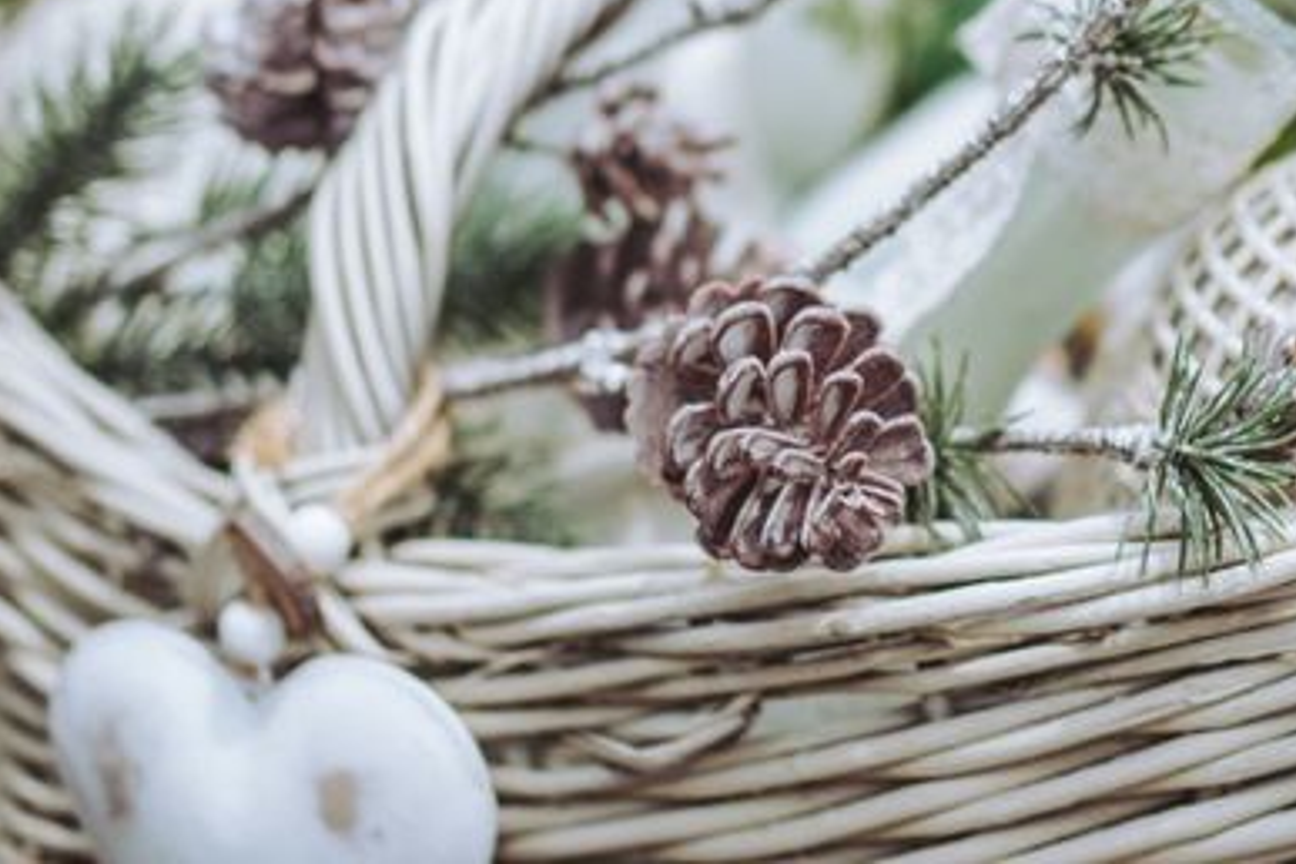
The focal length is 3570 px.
1. narrower than 18 millimeters, the small pine cone at 641,229?
(A) Yes
(B) No
B
2. What is the longest dimension of the small pine cone at 641,229?
(A) 50 millimeters
(B) 116 millimeters
(C) 76 millimeters
C
3. distance from the small pine cone at 641,229 to the clear glass bottle at 1110,162?
(A) 115 millimeters
(B) 172 millimeters
(C) 256 millimeters
A
4. what depth is the small pine cone at 641,229 at
(A) 801 millimeters
(B) 506 millimeters
A
